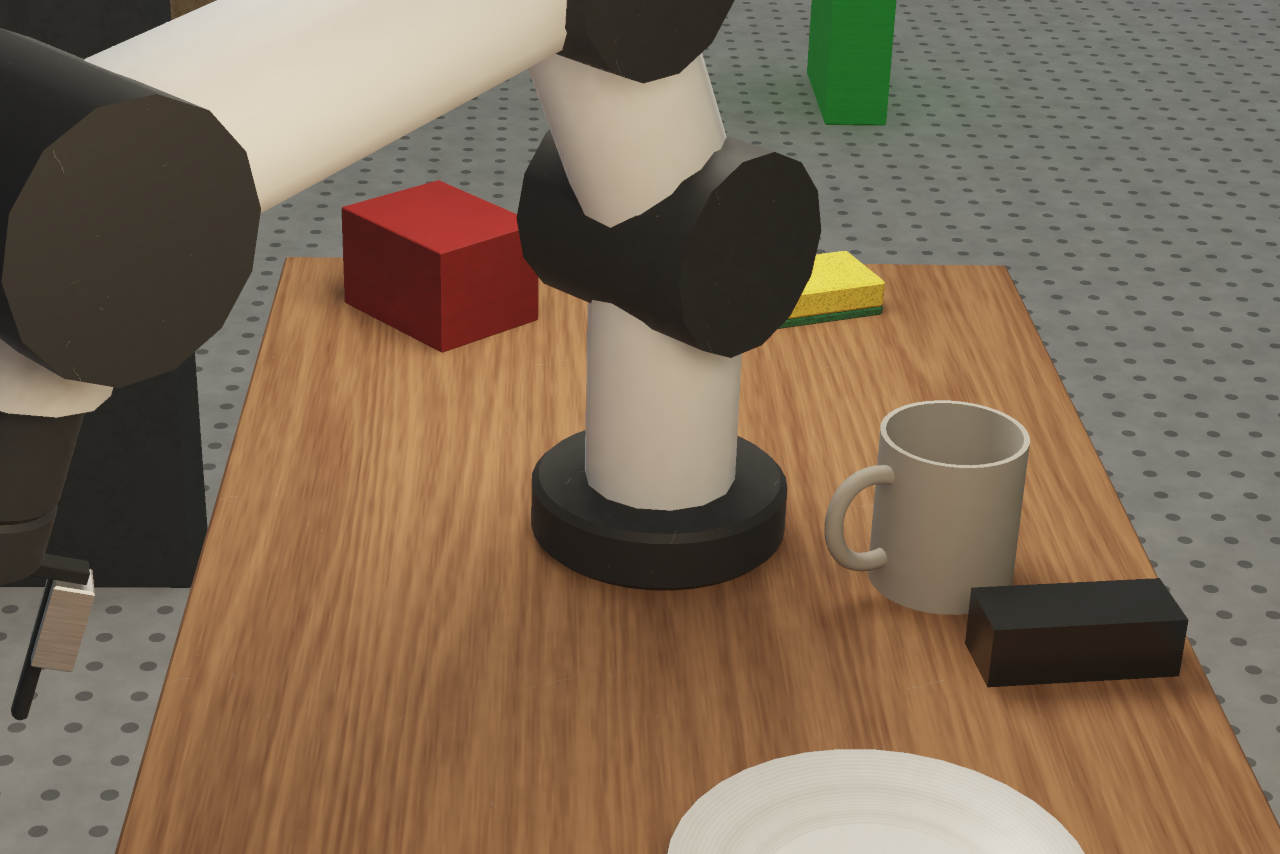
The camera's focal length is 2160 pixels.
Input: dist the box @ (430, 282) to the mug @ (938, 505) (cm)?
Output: 43.2 centimetres.
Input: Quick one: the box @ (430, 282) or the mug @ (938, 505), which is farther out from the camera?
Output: The box.
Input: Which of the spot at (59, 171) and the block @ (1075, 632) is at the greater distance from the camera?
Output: The block @ (1075, 632).
